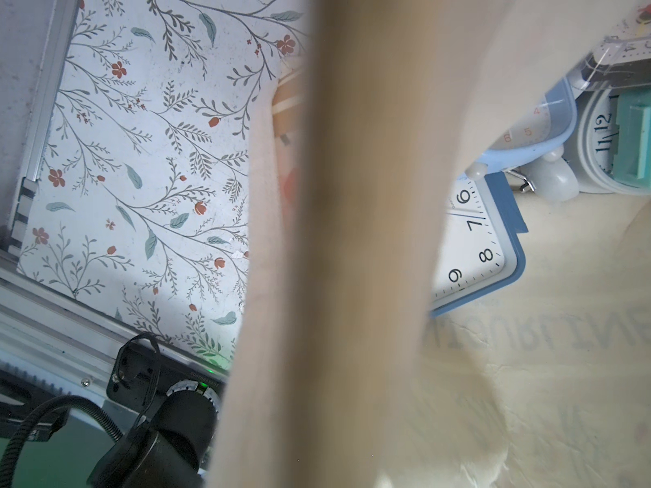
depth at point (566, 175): 23.8 centimetres.
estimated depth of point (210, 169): 26.5 centimetres.
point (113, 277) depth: 28.1 centimetres.
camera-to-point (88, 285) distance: 28.2 centimetres.
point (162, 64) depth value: 24.9 centimetres.
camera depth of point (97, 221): 27.1 centimetres.
